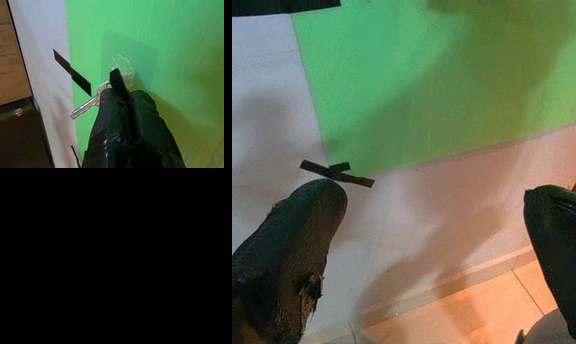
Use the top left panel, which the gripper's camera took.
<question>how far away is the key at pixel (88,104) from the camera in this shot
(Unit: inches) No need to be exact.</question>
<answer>5</answer>
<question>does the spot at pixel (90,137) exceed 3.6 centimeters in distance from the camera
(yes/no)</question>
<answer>Yes.</answer>
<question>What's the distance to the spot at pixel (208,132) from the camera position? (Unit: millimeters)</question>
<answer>78</answer>
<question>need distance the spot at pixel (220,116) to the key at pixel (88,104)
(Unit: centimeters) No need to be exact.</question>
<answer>9</answer>
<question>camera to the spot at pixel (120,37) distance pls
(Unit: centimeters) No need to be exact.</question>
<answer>10</answer>
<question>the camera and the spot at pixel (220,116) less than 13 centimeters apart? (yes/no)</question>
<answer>Yes.</answer>
